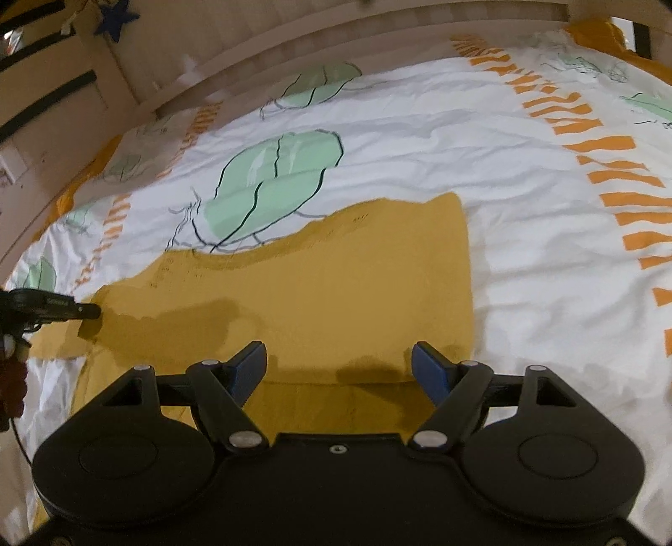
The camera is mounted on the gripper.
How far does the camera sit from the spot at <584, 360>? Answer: Depth: 121 millimetres.
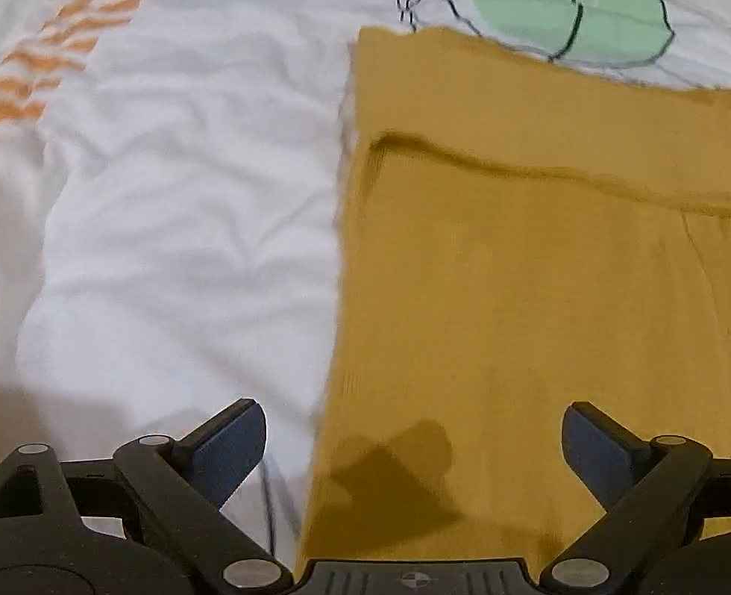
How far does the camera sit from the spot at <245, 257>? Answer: Depth: 242 millimetres.
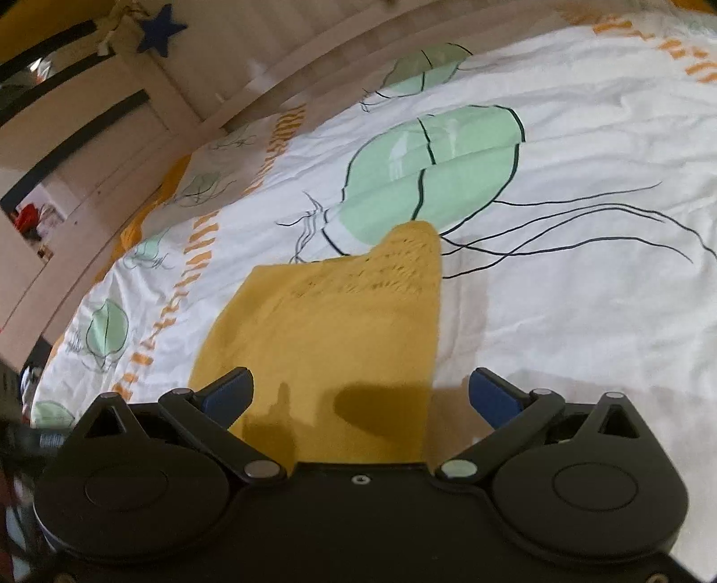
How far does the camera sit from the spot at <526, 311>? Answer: Depth: 158 millimetres.
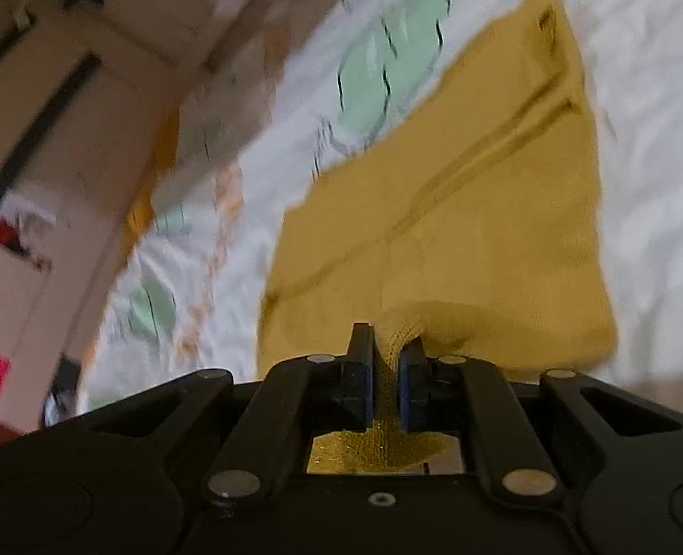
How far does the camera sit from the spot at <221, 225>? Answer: Depth: 883 millimetres.
